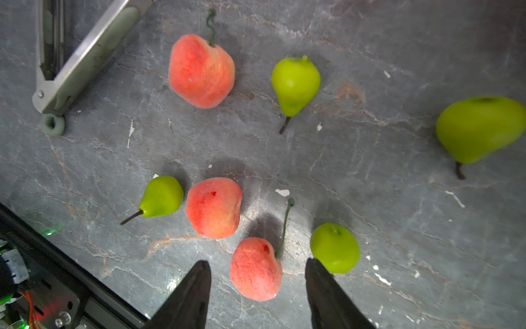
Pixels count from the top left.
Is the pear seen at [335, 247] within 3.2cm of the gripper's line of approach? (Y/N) N
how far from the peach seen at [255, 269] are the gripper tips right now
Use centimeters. 3.4cm
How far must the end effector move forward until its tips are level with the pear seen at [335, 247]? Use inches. 0.9in
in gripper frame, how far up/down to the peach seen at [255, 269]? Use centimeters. 2.8cm down
